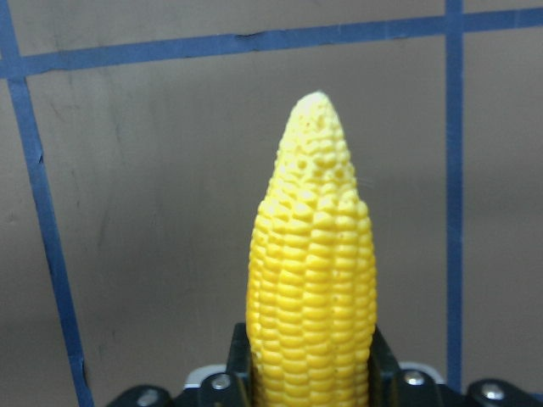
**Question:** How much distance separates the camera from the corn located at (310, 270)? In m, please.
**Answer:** 0.117 m

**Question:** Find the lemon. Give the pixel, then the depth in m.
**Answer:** Not visible

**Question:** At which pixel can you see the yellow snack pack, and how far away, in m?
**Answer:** Yellow snack pack not visible

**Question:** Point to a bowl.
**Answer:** Not in view

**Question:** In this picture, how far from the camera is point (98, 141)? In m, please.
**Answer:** 0.220 m

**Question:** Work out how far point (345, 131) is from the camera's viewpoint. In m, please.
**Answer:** 0.222 m

